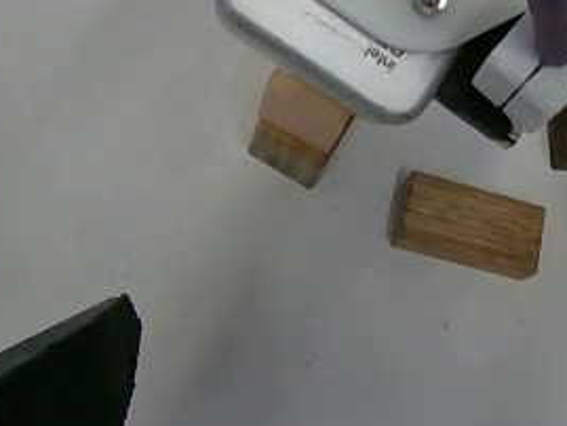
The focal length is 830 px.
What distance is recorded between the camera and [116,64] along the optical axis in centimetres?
33.8

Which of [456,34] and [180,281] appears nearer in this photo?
[456,34]

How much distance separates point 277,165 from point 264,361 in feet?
0.250

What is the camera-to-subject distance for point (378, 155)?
1.127 feet

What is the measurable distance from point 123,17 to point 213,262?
0.347 ft

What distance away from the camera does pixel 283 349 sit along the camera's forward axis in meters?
0.318

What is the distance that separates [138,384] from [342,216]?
10.1 centimetres

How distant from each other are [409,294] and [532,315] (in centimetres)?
5.4

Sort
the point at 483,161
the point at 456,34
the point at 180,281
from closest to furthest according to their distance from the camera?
the point at 456,34, the point at 180,281, the point at 483,161

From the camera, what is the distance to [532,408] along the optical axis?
0.325 meters

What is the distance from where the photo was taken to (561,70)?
0.410 feet

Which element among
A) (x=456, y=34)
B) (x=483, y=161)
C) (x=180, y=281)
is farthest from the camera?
(x=483, y=161)

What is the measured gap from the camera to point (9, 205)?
12.52 inches

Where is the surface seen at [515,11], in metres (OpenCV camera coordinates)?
(0.038, -0.033, 0.131)

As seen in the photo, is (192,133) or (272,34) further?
(192,133)

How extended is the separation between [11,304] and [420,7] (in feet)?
0.732

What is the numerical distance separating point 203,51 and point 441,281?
5.31 inches

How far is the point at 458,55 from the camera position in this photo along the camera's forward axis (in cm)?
13.6

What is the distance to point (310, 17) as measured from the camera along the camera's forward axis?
0.442 ft

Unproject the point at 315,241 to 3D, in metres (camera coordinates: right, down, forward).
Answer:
(0.013, 0.011, 0.330)

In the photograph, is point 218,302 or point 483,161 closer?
point 218,302

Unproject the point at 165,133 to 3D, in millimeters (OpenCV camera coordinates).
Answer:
(-45, -31, 333)

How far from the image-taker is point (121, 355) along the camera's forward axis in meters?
0.147
